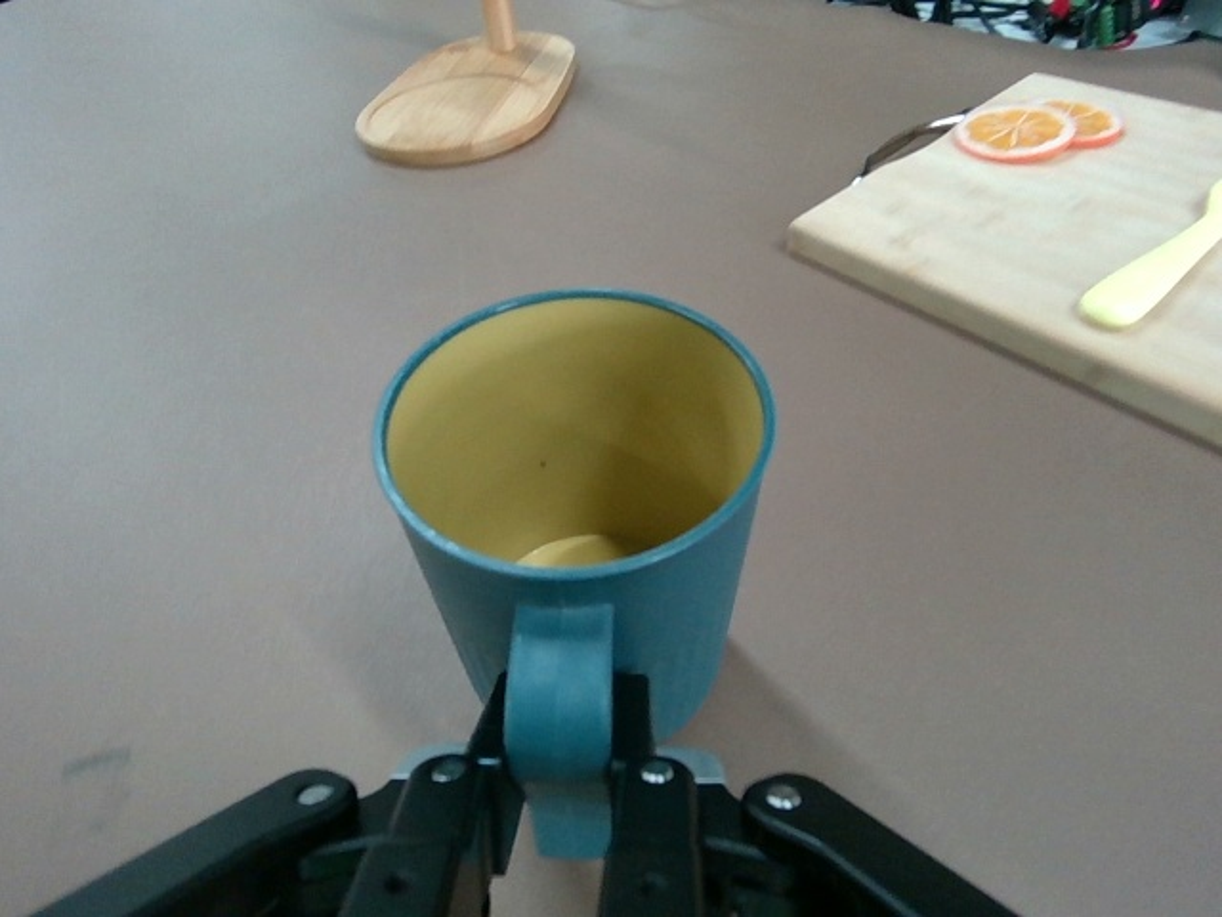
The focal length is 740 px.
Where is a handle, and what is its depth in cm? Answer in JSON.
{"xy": [1121, 297], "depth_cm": 29.5}
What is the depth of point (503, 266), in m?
0.39
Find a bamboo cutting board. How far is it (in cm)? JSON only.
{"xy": [990, 247], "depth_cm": 33.7}
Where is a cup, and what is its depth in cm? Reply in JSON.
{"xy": [575, 440], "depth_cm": 18.4}
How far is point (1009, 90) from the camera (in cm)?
44.6
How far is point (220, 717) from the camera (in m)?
0.23
